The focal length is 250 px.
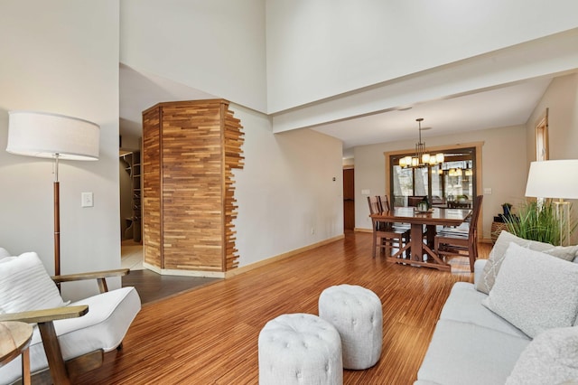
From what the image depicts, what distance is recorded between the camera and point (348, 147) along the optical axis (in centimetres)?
763

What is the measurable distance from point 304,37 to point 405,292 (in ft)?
12.3

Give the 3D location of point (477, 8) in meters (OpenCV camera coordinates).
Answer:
(1.83, -1.78, 2.45)

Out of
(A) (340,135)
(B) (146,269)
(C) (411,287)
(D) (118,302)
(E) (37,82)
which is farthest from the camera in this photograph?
(A) (340,135)

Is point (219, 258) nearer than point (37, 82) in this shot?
No

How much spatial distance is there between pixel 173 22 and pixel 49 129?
2.10 m

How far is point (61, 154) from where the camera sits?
1978 millimetres

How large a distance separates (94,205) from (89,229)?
217 mm

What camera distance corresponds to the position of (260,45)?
13.6 ft

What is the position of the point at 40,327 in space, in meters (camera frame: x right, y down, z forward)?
(-1.25, 0.68, 1.27)

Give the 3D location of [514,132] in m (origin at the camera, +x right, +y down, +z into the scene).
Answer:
(4.83, -1.29, 5.41)

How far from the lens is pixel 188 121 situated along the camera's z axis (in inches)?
144

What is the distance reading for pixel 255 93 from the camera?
4.00m

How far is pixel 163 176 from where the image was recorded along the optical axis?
3738 millimetres

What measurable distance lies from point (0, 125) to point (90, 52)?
3.11ft

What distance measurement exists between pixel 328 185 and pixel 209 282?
355 centimetres

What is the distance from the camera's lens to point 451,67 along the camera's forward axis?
274 centimetres

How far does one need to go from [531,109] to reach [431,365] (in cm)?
539

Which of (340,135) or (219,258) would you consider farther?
(340,135)

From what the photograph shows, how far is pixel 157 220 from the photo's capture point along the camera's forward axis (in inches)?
151

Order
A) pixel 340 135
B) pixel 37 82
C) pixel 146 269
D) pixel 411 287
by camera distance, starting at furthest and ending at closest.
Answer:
pixel 340 135, pixel 146 269, pixel 411 287, pixel 37 82

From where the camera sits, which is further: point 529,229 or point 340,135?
point 340,135

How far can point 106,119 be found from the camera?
94.0 inches
